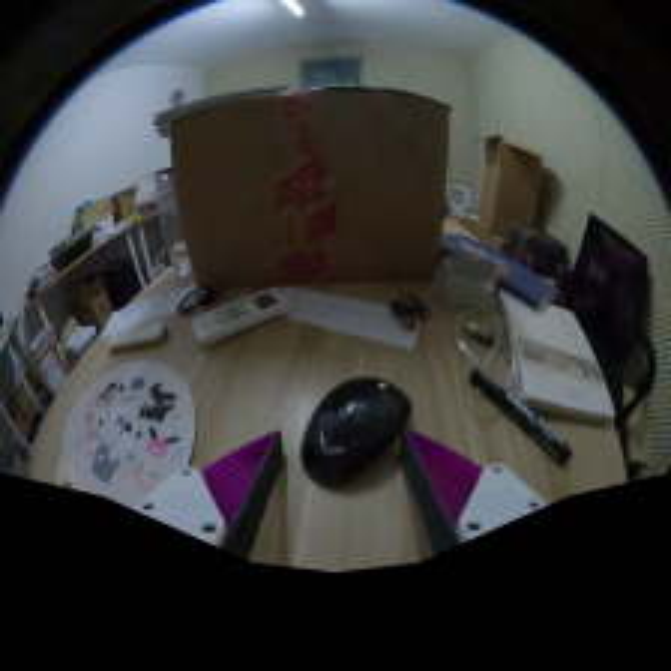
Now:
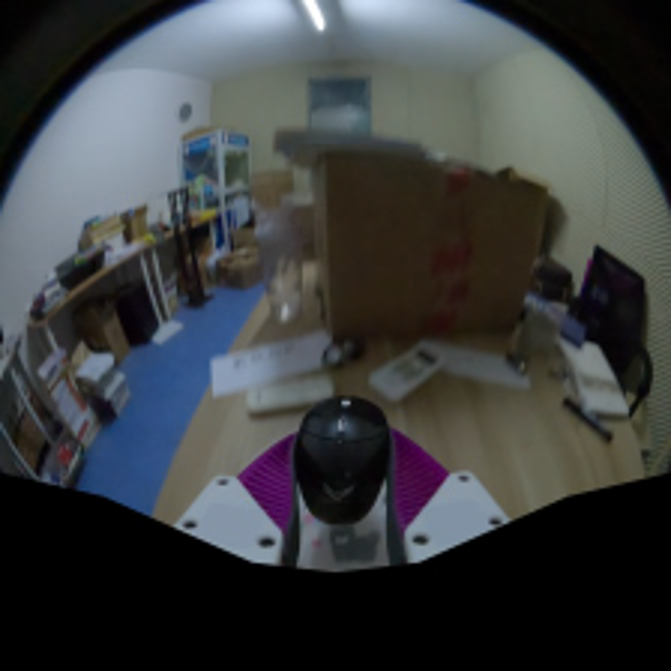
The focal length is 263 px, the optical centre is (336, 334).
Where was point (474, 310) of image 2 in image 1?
[353, 248]
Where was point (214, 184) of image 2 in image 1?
hidden
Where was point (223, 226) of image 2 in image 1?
hidden
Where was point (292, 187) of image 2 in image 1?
hidden
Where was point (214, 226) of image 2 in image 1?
hidden
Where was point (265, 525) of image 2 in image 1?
on the gripper
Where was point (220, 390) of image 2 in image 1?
[106, 334]
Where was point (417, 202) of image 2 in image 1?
[249, 136]
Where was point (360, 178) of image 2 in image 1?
[196, 132]
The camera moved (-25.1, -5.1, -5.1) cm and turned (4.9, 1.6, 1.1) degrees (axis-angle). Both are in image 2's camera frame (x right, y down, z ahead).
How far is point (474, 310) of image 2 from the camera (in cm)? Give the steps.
Match in image 1: (353, 248)
Lens distortion: too large to triangulate
Estimated depth ~ 44.9 cm
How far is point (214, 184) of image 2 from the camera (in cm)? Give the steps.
Match in image 1: hidden, so can't triangulate
Estimated depth ~ 258.0 cm
